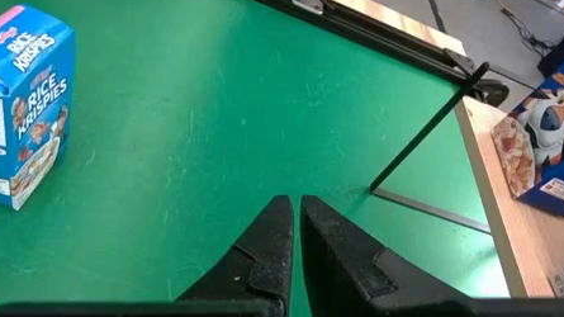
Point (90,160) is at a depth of 34.5 centimetres.
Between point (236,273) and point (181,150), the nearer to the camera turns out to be point (236,273).
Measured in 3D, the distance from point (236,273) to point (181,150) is 33.7 centimetres.
